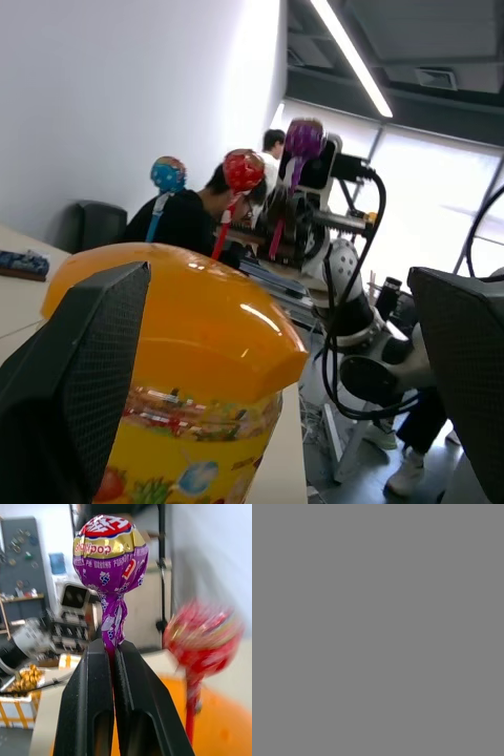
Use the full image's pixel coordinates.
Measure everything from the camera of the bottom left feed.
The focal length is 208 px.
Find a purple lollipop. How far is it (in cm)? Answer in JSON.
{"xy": [110, 551], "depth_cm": 8.3}
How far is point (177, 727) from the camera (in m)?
0.06
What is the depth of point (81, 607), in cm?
30.5
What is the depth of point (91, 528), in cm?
9.1
